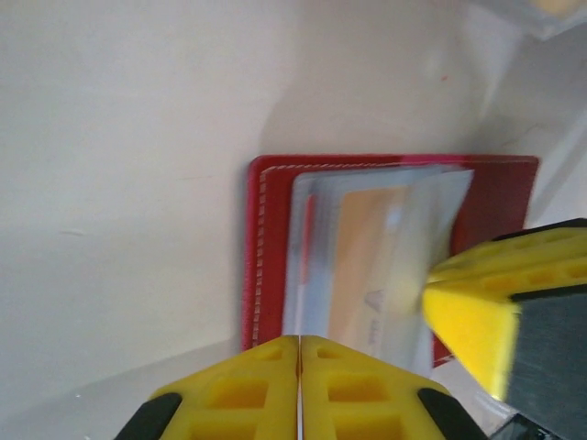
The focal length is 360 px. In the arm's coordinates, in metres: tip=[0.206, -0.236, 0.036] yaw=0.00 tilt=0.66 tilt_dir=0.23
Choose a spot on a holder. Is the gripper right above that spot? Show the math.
Holder: at (266, 247)
Where the gripper would land: (267, 325)
Error right in the picture ≈ 0.001 m
Error up in the picture ≈ 0.025 m
Picture right, in the arm's axes = (cos(yaw), sin(yaw)) = (cos(0.00), sin(0.00)) = (1.000, 0.000)
Picture up, in the arm's axes = (-sin(yaw), cos(yaw)) = (0.000, 1.000)
Move = error right × picture right + error up × picture up = 0.001 × (1.000, 0.000) + 0.025 × (0.000, 1.000) = (0.001, 0.025) m
Goal = tip + move = (0.206, -0.236) + (0.001, 0.025) = (0.207, -0.211) m
Distance to move = √(0.001² + 0.025²) = 0.025 m
Lined up (within 0.02 m)? 0.025 ≥ 0.02, so no
